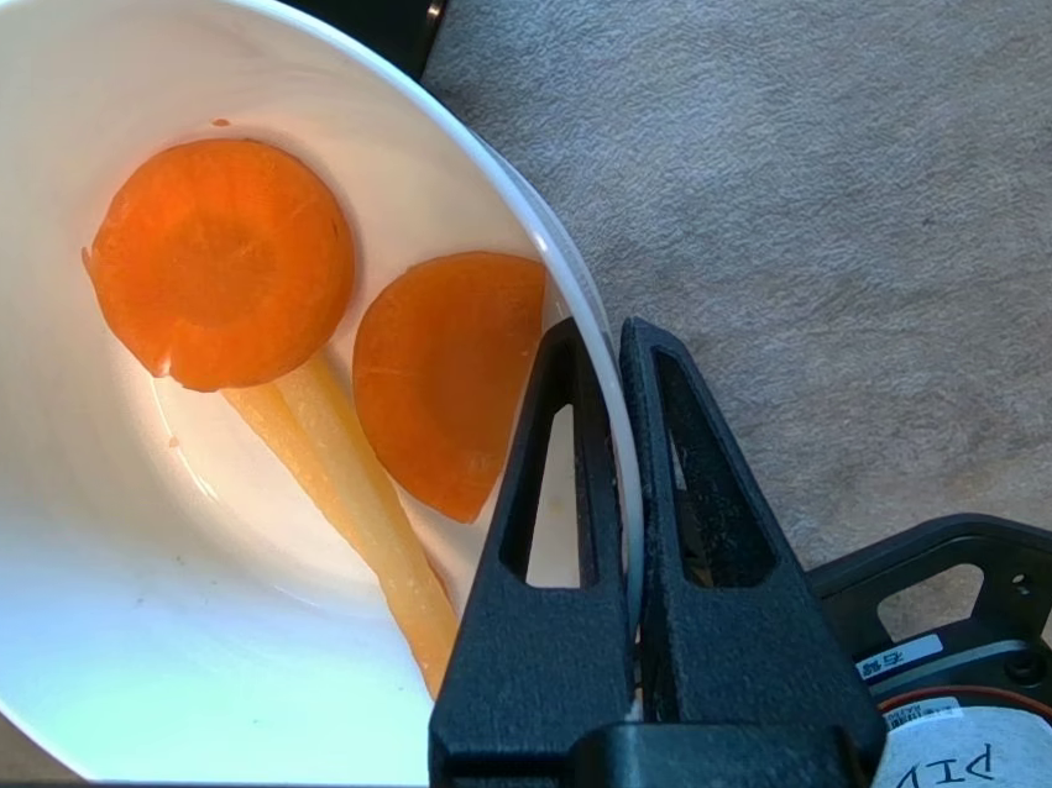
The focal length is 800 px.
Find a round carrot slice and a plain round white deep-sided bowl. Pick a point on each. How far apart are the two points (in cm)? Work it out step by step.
Round carrot slice: pixel (218, 258), depth ~ 13.3 cm
Plain round white deep-sided bowl: pixel (135, 583), depth ~ 14.7 cm
Difference in the image plane ~ 6.2 cm
Depth difference = 14.7 - 13.3 = 1.4 cm
Total distance = sqrt(difference in the image plane**2 + depth difference**2) = sqrt(6.2**2 + 1.4**2) = 6.4 cm
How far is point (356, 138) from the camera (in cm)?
13.1
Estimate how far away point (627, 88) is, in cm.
71.6
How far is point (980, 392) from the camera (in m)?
0.75
